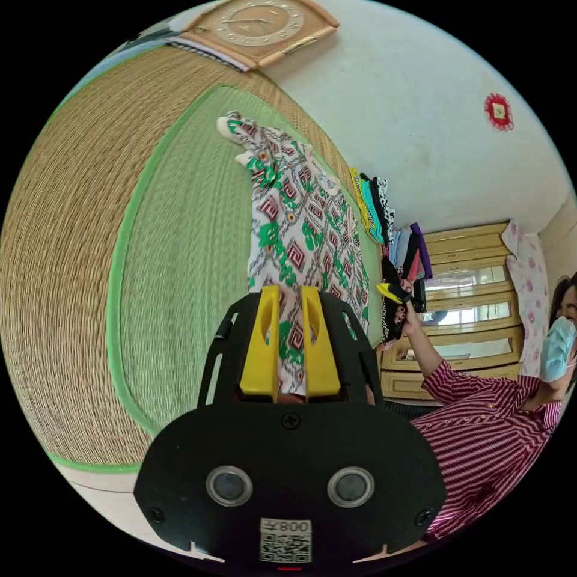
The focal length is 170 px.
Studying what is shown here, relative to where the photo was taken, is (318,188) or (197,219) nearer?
(197,219)

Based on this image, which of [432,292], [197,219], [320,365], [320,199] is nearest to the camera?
[320,365]

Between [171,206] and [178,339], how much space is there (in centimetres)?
15.0

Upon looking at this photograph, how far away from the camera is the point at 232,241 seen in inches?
8.31

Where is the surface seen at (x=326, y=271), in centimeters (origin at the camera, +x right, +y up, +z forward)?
(8.9, 5.5, 41.3)

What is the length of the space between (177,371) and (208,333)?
54mm

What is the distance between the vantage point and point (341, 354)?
7.4 cm

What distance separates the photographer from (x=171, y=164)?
0.477 ft

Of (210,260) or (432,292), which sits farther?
(432,292)

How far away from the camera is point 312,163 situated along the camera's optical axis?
437mm

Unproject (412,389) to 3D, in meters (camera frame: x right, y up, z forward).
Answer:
(1.392, -1.088, 1.435)

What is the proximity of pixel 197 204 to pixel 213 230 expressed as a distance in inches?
1.61

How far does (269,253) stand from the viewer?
0.863ft

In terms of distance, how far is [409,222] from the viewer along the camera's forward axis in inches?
53.76

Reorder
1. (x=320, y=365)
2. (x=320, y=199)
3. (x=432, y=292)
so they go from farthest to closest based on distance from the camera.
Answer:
(x=432, y=292)
(x=320, y=199)
(x=320, y=365)

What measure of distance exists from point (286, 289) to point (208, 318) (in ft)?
0.48

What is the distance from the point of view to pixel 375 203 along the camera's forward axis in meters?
0.80

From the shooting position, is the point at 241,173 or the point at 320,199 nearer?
the point at 241,173

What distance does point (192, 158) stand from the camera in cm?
16.7

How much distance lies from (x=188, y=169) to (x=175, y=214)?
0.08 m

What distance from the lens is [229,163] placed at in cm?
21.6

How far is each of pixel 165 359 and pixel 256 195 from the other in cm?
27.0

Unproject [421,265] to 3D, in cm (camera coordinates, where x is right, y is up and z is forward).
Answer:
(122.0, 26.1, 127.9)
